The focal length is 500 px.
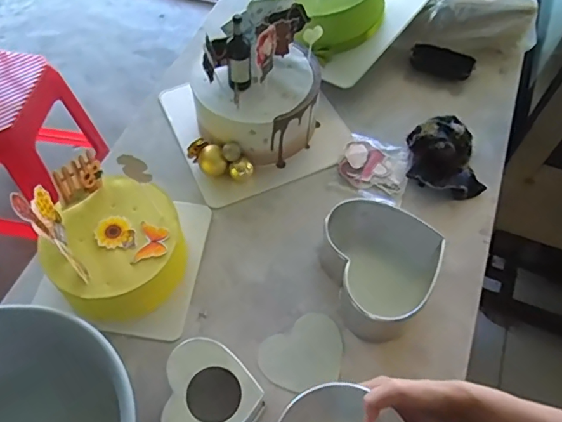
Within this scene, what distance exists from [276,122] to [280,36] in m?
0.124

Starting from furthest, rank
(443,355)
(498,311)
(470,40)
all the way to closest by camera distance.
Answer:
1. (498,311)
2. (470,40)
3. (443,355)

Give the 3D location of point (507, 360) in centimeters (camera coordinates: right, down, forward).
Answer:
(59.0, 38.8, 133.8)

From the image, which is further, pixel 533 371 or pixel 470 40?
pixel 533 371

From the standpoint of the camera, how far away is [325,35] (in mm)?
841

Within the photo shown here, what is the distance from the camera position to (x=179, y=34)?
75.39 inches

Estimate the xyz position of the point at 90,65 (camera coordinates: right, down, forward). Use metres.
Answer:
(-0.733, -0.561, 1.872)

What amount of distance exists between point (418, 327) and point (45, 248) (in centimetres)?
47.7

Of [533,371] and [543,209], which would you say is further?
[533,371]

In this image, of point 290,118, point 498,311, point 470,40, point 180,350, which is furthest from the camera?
point 498,311

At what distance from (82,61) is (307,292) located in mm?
1601

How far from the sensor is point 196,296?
2.192 feet

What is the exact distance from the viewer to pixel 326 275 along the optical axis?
69.6 centimetres

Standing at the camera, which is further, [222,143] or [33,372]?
[222,143]

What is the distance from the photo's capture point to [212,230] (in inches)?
28.13

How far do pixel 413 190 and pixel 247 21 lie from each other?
0.352 m

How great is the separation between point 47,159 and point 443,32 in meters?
1.244

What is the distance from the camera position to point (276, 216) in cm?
75.5

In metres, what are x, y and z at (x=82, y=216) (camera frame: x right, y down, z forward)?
(-0.258, 0.007, 0.636)

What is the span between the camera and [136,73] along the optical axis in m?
1.763

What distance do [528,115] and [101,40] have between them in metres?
1.630

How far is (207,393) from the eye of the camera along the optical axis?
1.749 feet

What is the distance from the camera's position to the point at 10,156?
1.096 m
